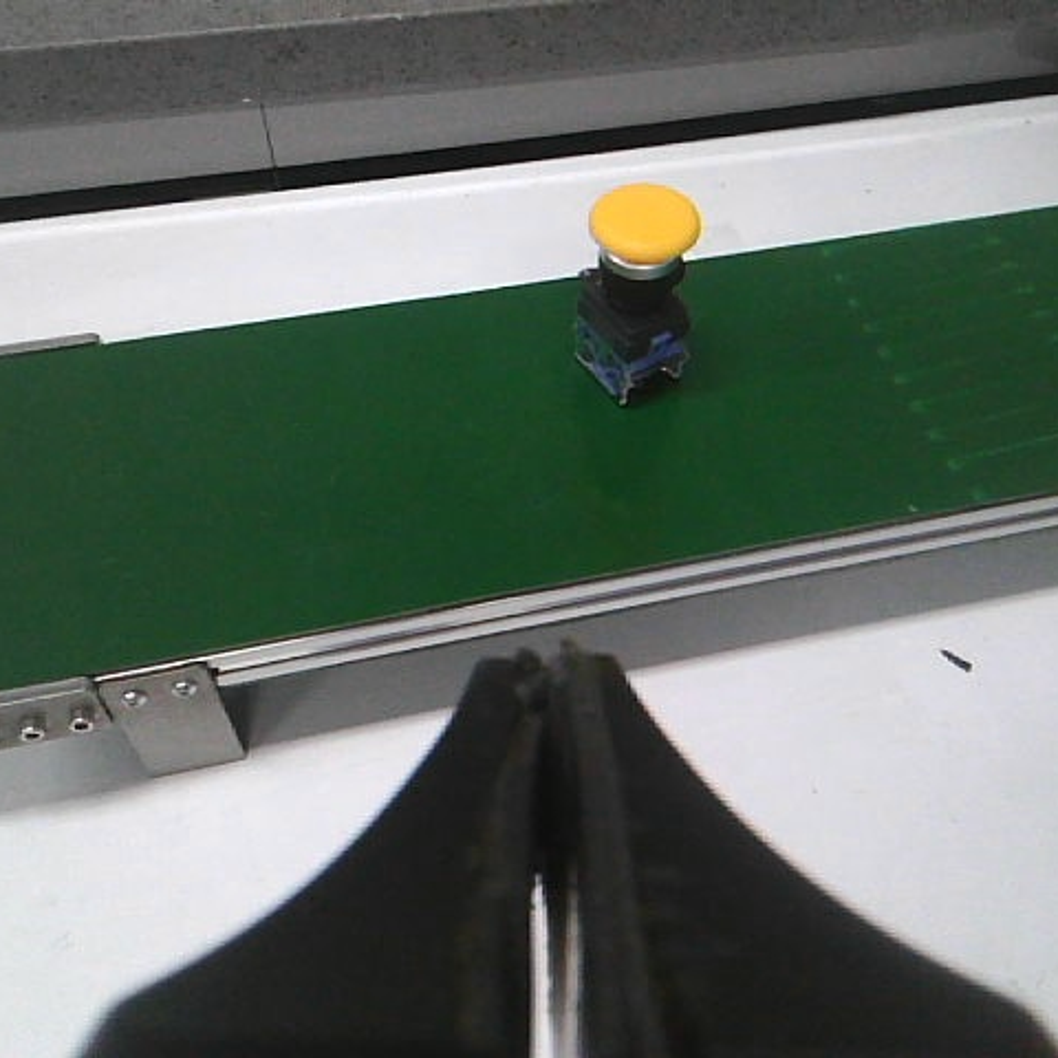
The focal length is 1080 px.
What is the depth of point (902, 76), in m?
0.642
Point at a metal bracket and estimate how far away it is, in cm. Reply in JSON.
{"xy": [173, 717], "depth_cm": 35.8}
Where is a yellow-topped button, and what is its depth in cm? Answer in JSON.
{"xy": [642, 221], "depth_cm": 36.1}
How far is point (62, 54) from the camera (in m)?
0.505
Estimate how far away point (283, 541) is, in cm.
36.9
